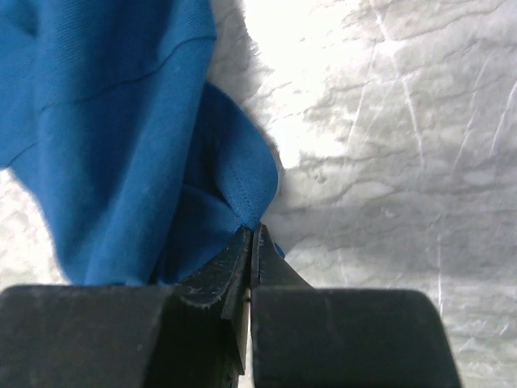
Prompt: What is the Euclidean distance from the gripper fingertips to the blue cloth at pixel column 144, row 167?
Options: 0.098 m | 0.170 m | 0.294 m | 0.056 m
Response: 0.056 m

